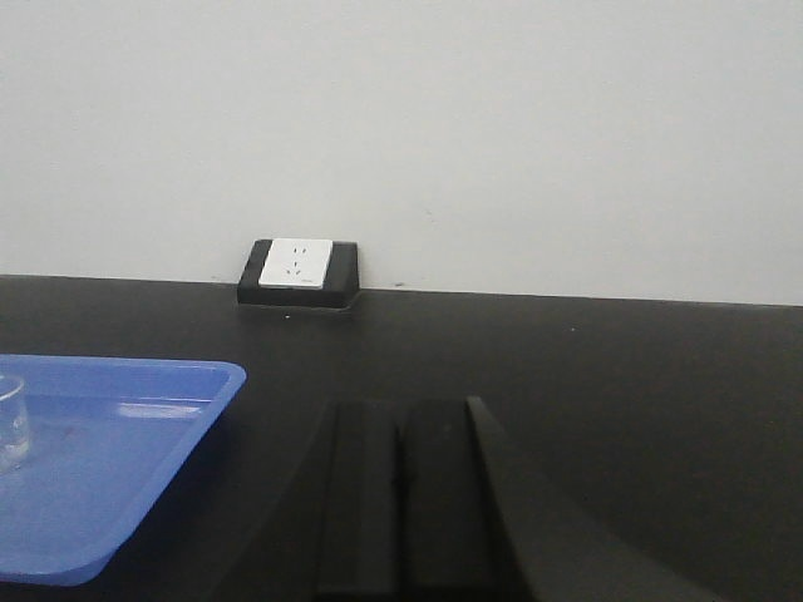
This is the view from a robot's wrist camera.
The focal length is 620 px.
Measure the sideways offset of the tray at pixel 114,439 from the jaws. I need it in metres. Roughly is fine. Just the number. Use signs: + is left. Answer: 0.22
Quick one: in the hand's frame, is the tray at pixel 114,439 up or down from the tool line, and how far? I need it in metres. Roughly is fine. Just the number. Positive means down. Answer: 0.22
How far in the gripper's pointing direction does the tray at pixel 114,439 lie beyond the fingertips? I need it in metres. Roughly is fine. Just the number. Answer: 0.32
